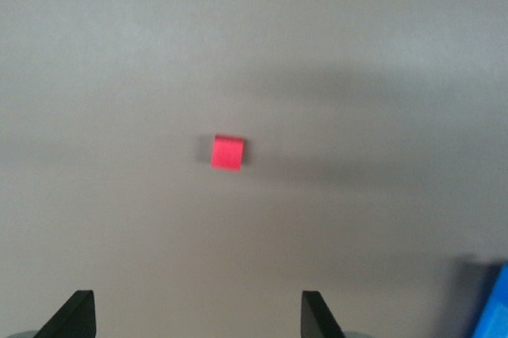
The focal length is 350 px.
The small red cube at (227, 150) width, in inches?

Approximately 1.4 inches.

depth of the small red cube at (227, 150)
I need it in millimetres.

418 millimetres or so.

